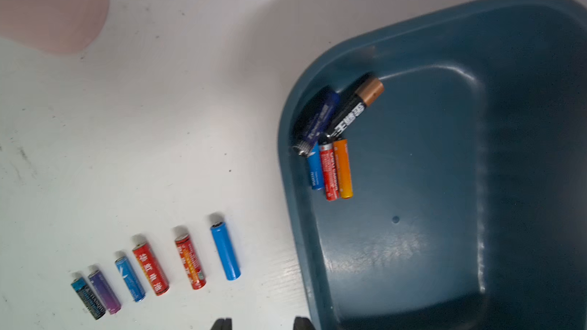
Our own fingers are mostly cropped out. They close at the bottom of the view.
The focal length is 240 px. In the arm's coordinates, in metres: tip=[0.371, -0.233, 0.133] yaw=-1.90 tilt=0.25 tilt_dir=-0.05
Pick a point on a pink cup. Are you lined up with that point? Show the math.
Pink cup: at (33, 11)
Spot straight below the gripper: (275, 220)
Offset right in the image ≈ -0.144 m
Offset up in the image ≈ 0.137 m
Image right, in the arm's axes = (cos(yaw), sin(yaw)) = (cos(-1.90), sin(-1.90)) = (-0.323, -0.946)
Image up, in the arm's axes = (-sin(yaw), cos(yaw)) = (0.946, -0.323)
Move = offset right × image right + offset up × image up = -0.144 × (-0.323, -0.946) + 0.137 × (0.946, -0.323) = (0.176, 0.092) m
Goal = tip + move = (0.371, -0.233) + (0.176, 0.092) = (0.547, -0.141) m
Length of the move = √(0.176² + 0.092²) = 0.199 m
Lined up (within 0.02 m)? 0.199 ≥ 0.02, so no
